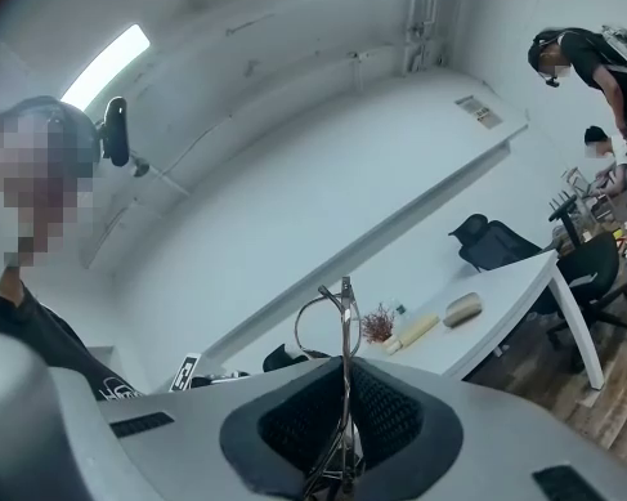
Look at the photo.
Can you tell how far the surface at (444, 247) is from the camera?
1.406 m.
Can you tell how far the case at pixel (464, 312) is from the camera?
0.550 m.
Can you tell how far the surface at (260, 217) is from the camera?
1.729 m.
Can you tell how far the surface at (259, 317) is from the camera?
1.618 m.
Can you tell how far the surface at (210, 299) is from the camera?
1.634 m.
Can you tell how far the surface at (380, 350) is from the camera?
1.030 m.
